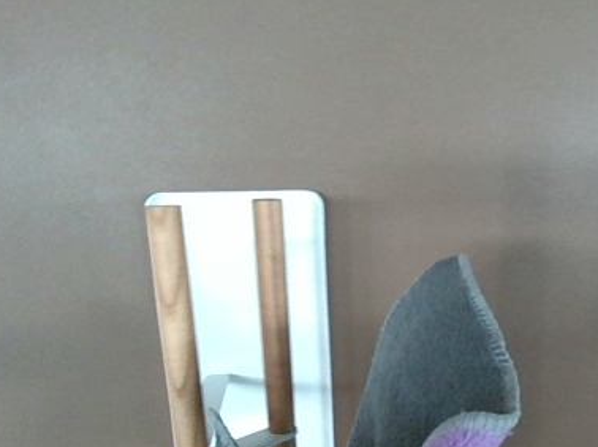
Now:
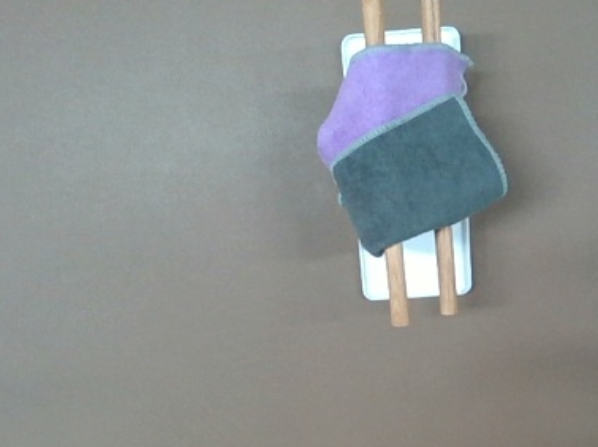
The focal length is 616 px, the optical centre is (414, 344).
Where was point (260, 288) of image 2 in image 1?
out of view
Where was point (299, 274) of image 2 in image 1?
out of view
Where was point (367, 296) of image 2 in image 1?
out of view
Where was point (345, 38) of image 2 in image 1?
[152, 194]
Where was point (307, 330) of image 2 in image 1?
out of view
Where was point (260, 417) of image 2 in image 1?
out of view
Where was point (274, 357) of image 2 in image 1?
out of view
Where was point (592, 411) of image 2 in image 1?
out of view
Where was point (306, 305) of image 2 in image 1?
out of view
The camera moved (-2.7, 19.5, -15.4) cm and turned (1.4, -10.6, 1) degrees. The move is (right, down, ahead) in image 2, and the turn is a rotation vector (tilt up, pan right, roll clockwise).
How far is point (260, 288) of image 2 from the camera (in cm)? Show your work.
In image 1: out of view, so can't triangulate
Depth ≈ 60.7 cm
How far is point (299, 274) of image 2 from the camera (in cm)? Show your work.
In image 1: out of view, so can't triangulate
Depth ≈ 60.3 cm
